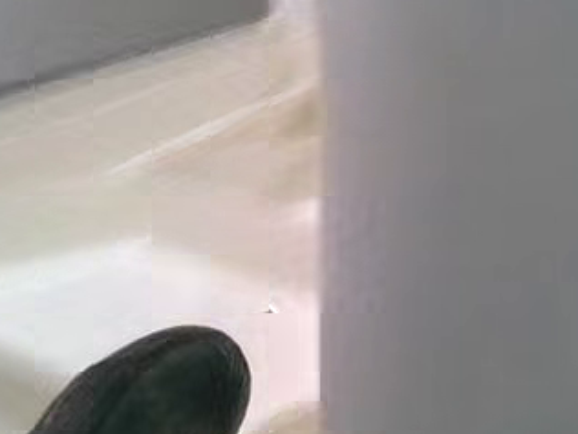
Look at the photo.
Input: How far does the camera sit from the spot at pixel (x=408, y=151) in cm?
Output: 6.0
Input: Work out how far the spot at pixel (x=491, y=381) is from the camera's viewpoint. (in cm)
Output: 5.9
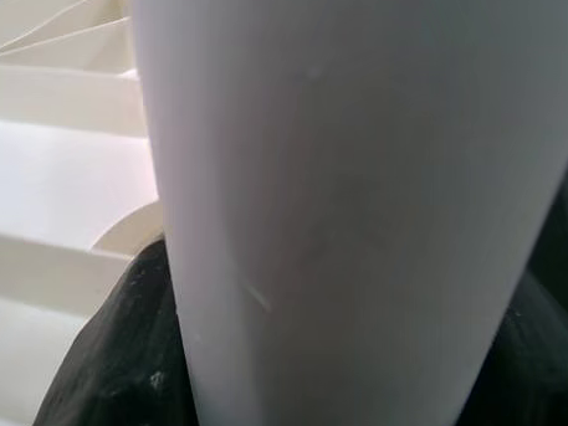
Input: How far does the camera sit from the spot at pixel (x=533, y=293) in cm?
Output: 6.3
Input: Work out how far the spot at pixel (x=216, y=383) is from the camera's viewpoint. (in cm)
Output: 6.1
